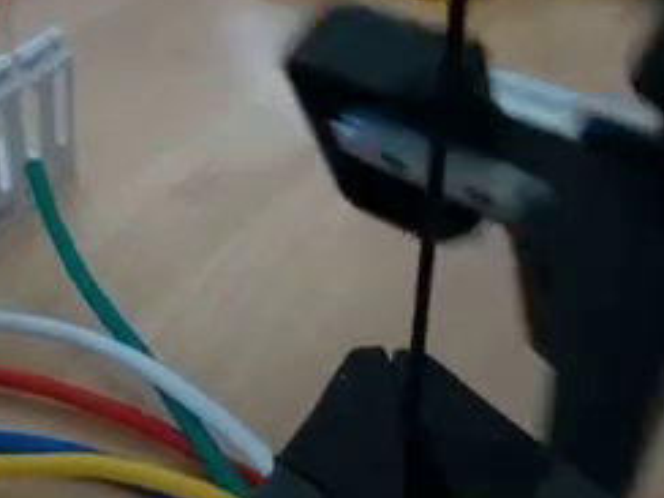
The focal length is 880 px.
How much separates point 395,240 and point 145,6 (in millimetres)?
180

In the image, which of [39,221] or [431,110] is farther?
[39,221]

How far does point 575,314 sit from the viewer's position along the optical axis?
0.141 m

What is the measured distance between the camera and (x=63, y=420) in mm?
202

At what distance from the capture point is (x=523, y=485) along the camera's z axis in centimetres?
7.1

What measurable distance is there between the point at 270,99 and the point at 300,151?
0.037 metres

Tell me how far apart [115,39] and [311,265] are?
15.5 cm

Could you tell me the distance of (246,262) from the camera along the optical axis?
254 millimetres

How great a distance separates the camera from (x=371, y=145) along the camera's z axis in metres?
0.161

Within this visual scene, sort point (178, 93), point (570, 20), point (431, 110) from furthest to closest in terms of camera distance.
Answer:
point (570, 20) → point (178, 93) → point (431, 110)

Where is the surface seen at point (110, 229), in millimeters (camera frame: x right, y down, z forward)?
(-65, -6, 257)

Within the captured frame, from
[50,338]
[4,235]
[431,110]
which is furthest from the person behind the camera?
[4,235]

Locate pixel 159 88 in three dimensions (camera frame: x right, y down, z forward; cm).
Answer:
(-6.4, -6.0, 32.6)

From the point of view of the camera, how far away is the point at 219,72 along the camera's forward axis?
0.341 metres

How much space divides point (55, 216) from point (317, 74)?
0.392ft

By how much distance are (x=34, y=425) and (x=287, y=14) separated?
244 millimetres

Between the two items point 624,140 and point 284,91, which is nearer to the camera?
point 624,140

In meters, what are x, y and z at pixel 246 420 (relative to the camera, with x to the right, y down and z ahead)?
(-0.020, 0.040, 0.208)

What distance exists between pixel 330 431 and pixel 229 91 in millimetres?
262

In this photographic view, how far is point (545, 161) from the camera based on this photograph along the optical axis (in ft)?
0.497

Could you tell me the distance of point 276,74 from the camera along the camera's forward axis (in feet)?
1.131

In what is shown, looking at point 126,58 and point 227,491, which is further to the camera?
point 126,58

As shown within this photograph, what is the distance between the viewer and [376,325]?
0.786 ft
